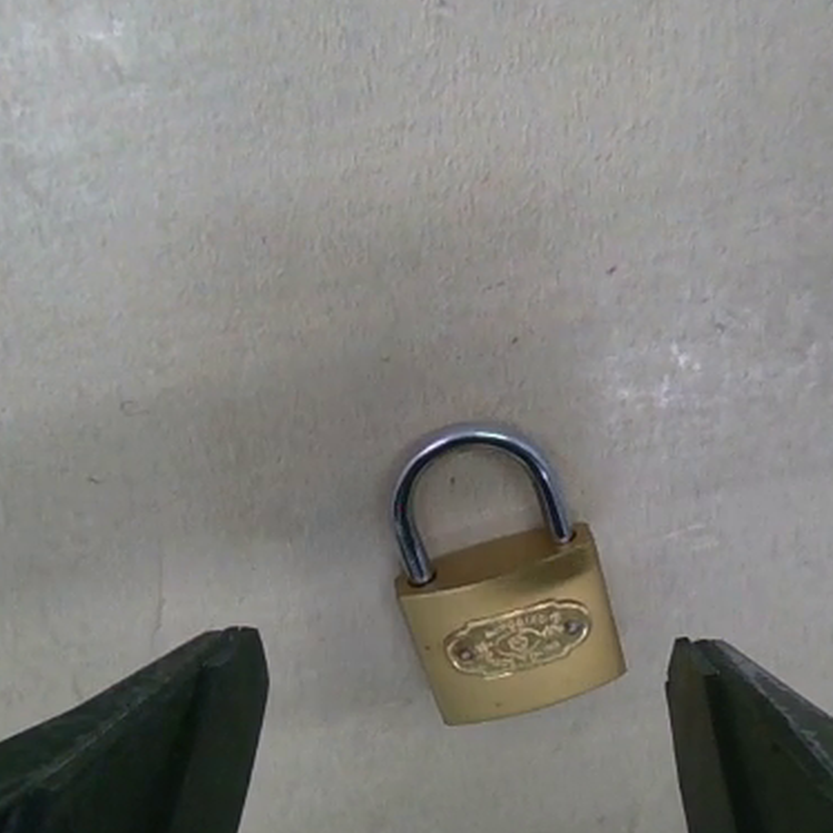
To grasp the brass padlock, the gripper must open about 36 millimeters.
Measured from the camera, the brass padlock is 172 millimeters away.
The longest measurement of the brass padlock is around 55 millimeters.
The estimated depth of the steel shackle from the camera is 166 millimeters.
